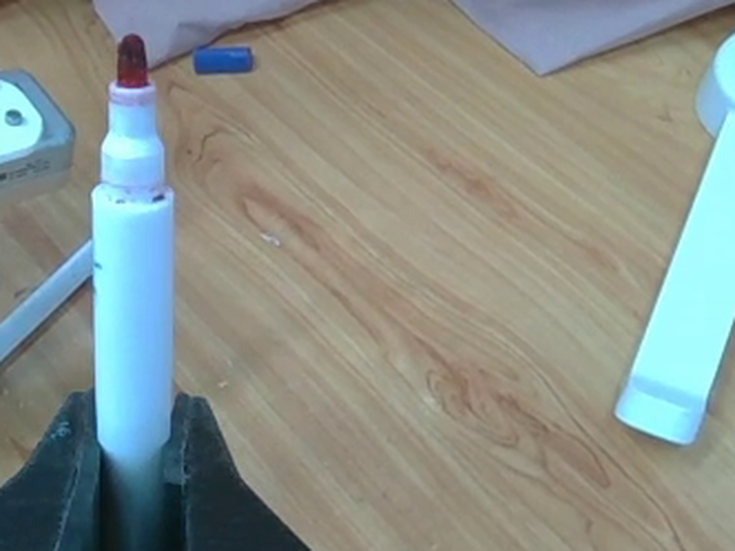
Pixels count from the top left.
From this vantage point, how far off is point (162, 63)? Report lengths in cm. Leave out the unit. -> 50.6
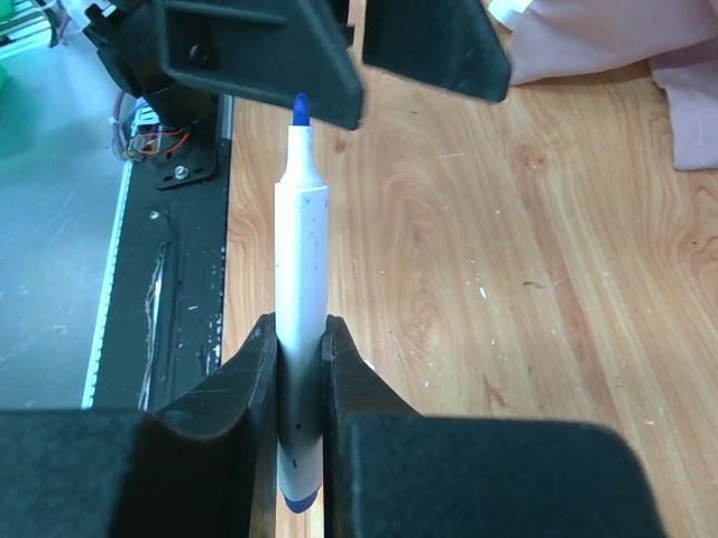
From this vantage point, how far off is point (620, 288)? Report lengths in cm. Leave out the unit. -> 34.0
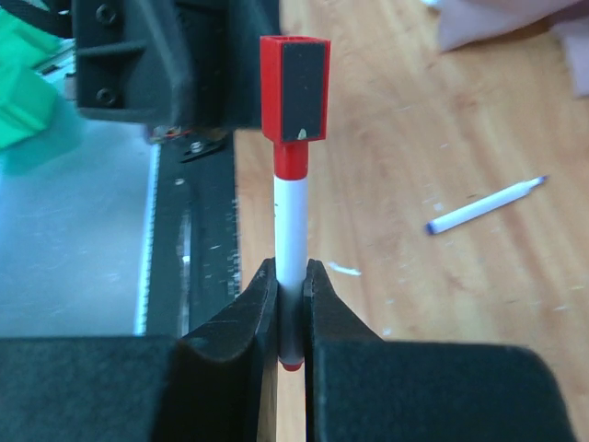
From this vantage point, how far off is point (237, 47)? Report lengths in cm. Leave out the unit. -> 16.0
